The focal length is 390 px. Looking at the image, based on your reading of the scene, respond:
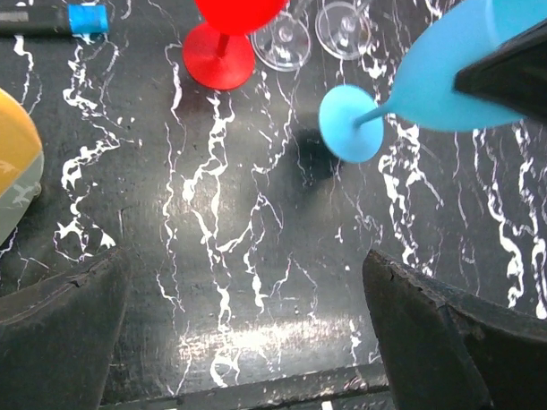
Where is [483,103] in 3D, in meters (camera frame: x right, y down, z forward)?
(0.121, -0.059, 0.229)

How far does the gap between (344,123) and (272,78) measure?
101 millimetres

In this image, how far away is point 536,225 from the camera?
484 mm

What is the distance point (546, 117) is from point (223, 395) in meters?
0.322

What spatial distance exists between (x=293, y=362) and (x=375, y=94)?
0.302 metres

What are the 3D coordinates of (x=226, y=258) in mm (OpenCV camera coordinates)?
(-45, 51, 368)

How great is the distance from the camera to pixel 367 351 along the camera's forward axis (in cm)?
39.5

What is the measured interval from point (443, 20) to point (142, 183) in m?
0.270

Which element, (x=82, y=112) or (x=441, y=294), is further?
(x=82, y=112)

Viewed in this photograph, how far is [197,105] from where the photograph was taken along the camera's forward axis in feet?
1.258

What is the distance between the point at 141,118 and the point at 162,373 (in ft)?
0.776

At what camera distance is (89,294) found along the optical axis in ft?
0.356

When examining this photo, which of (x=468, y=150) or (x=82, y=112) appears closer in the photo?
(x=82, y=112)

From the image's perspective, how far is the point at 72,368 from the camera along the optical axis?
98mm

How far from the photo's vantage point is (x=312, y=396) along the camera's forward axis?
0.375 meters

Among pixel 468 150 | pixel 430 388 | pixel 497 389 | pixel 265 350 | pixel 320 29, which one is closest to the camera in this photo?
pixel 497 389

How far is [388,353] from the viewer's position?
4.88 inches

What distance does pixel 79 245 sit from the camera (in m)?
0.332

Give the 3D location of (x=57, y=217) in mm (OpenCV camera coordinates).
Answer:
(-191, 11, 330)

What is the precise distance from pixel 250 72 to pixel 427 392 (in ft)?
1.190

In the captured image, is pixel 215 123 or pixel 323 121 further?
pixel 215 123

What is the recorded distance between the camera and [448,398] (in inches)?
3.44

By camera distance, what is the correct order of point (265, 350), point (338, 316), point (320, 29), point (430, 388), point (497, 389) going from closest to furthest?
point (497, 389)
point (430, 388)
point (265, 350)
point (338, 316)
point (320, 29)
